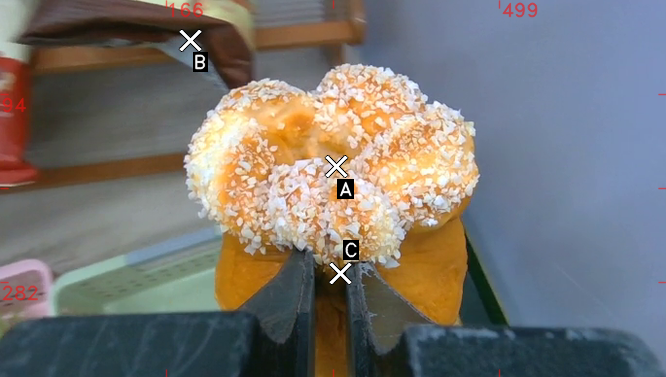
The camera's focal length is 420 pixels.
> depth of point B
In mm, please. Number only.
311
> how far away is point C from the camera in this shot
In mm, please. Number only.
109
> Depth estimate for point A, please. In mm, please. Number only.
127
